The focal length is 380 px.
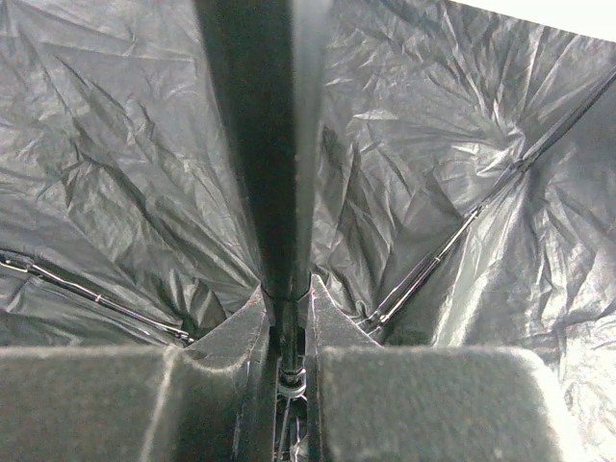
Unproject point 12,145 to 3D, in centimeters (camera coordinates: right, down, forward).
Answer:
(-25.2, -7.4, 31.6)

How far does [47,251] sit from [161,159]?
135mm

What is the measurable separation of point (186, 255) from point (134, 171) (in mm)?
101

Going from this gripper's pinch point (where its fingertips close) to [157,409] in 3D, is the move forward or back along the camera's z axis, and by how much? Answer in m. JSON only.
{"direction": "back", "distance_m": 0.111}

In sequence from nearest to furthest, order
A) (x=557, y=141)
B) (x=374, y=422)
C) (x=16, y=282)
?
(x=374, y=422)
(x=16, y=282)
(x=557, y=141)

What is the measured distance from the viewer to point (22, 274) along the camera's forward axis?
1.115 ft

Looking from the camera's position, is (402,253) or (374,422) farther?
(402,253)

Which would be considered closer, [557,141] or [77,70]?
[77,70]

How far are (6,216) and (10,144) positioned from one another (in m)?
0.061

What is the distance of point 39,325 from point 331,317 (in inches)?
13.50

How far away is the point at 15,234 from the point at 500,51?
0.559 m

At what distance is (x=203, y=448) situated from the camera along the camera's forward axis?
51mm

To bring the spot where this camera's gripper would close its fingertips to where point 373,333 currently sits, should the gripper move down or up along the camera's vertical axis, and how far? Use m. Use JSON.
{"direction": "down", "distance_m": 0.067}

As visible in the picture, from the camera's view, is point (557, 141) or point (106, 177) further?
point (557, 141)

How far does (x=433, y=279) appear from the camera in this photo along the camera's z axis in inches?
13.72

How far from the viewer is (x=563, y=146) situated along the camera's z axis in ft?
1.397

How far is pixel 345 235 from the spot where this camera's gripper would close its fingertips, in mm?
224

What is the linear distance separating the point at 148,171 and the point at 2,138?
0.114 metres

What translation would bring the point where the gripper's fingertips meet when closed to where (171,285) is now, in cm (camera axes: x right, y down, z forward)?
(-11.6, 2.6, 18.2)

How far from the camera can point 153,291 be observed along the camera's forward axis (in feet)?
1.081

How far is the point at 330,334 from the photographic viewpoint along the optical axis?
8.7cm

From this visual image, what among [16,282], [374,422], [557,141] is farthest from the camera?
[557,141]

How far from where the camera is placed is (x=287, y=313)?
0.097 metres

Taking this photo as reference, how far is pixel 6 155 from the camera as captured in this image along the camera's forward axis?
1.027ft

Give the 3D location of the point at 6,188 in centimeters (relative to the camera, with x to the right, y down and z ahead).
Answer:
(-25.9, -3.8, 31.7)

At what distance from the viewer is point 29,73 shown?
31.9 centimetres

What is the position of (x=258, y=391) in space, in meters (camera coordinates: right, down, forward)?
(-0.011, 0.035, 0.083)
